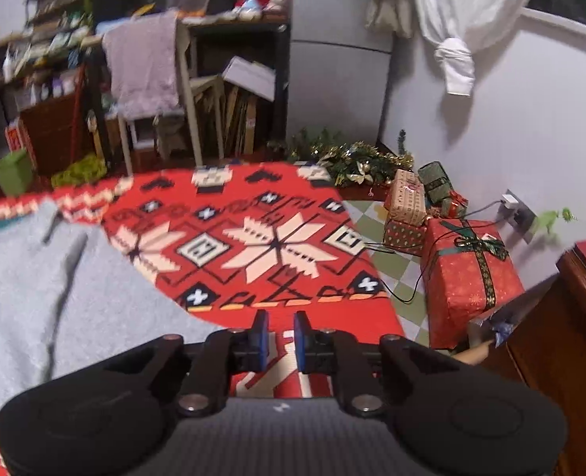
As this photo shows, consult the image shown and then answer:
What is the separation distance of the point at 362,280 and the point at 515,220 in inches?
32.62

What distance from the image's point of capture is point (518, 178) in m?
0.723

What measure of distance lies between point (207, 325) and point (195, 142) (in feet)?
3.288

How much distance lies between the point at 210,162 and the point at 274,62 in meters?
0.598

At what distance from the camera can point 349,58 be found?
1.183 m

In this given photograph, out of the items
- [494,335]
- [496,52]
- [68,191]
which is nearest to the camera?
[68,191]

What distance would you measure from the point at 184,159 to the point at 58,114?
2.765 ft

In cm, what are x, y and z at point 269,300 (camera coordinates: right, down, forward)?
(-1.7, 4.4, 20.2)

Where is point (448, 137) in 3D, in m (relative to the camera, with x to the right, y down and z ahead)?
(0.648, -0.417, 1.046)

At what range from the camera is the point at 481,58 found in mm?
736

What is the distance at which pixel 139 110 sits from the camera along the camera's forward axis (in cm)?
86.3

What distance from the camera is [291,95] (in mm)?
1269

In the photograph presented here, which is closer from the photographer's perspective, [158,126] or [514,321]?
[514,321]

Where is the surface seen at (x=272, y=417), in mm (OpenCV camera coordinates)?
(-4, 35, 50)

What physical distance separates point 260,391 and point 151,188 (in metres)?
0.266

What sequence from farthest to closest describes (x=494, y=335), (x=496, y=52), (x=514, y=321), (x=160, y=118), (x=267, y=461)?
(x=160, y=118)
(x=496, y=52)
(x=494, y=335)
(x=514, y=321)
(x=267, y=461)

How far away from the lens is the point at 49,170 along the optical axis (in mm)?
1333

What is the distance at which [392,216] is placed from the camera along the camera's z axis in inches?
35.90

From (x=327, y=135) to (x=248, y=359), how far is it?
1349 mm

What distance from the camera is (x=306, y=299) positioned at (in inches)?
8.04

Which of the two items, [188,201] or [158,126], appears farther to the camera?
[158,126]

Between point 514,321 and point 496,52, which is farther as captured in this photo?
point 496,52

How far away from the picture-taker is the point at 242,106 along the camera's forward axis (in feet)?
4.477
